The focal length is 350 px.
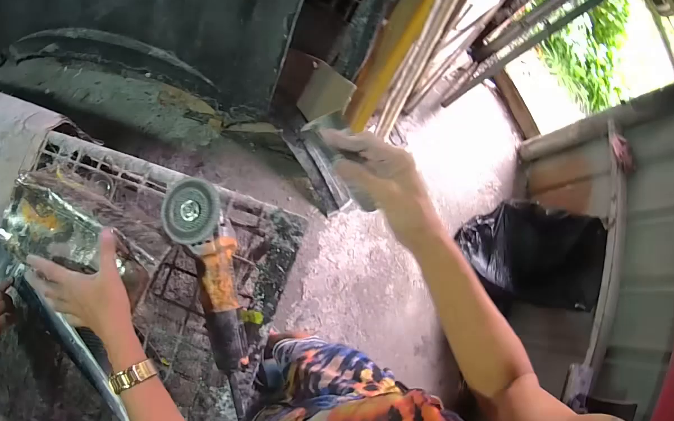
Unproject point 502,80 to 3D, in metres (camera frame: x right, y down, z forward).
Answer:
(1.066, -0.874, 1.931)

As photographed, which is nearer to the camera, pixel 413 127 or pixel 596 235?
pixel 596 235

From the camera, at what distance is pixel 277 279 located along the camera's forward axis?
0.533 meters

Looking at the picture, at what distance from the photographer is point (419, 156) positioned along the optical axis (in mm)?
1713

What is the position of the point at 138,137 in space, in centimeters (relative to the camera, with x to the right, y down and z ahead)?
(-86.3, -35.6, 132.1)

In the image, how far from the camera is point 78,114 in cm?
125.7

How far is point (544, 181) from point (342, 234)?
1.253m

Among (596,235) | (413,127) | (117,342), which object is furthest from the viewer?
(413,127)

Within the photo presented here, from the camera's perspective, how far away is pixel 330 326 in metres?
1.392

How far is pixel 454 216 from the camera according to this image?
170.3cm

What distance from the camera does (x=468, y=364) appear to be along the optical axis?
335 millimetres

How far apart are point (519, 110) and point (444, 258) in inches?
77.82

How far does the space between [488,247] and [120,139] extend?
1806 millimetres

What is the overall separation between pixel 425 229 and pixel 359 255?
1.172 m

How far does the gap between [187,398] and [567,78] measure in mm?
2977

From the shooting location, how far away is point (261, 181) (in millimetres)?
1466

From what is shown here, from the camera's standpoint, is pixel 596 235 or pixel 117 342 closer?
pixel 117 342

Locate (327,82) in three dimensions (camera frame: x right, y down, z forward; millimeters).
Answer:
(-29, -493, 1257)

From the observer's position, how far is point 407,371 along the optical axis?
1408 mm

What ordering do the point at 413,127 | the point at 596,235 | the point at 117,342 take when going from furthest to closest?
the point at 413,127 > the point at 596,235 > the point at 117,342

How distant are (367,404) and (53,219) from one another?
1.467ft

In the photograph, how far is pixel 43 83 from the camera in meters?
1.255
